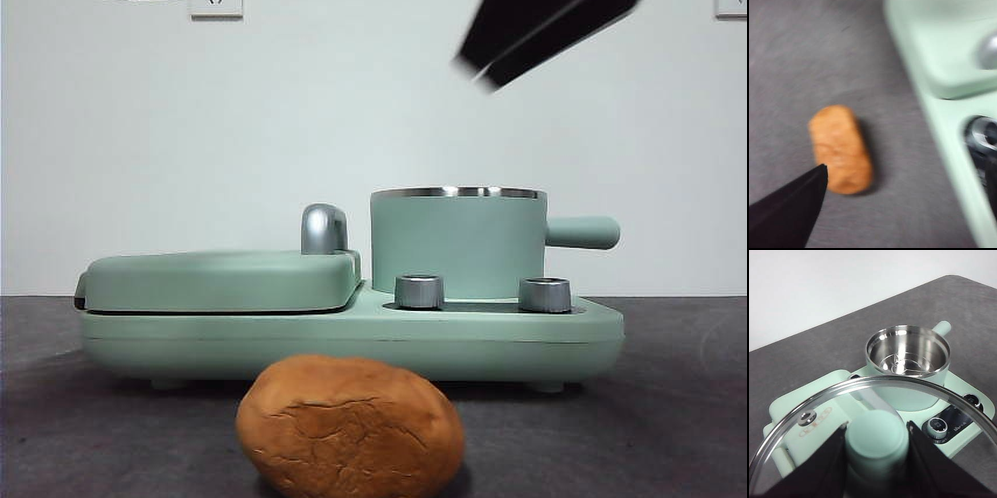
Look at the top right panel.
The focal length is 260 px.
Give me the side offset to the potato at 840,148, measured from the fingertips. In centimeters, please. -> 6.8 cm left
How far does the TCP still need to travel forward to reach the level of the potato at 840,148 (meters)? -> About 0.126 m
